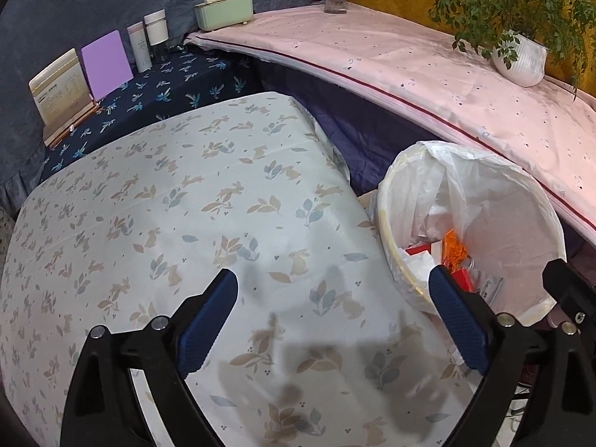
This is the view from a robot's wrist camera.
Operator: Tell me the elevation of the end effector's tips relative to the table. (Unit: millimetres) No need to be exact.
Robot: I'd estimate 75 millimeters.
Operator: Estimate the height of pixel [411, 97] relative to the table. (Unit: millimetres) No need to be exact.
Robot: Its height is 25 millimeters.
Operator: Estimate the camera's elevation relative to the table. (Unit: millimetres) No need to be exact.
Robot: It's 199 millimeters up.
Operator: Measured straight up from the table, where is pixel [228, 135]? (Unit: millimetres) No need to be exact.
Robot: Its height is 0 millimeters.
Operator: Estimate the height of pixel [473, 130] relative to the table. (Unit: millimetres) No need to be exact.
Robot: Its height is 22 millimeters.
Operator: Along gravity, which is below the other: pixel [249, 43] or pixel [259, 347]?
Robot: It's pixel [259, 347].
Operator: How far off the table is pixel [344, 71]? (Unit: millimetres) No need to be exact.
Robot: Its height is 26 millimeters.
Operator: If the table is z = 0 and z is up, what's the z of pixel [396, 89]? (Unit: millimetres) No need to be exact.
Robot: Its height is 26 millimeters.
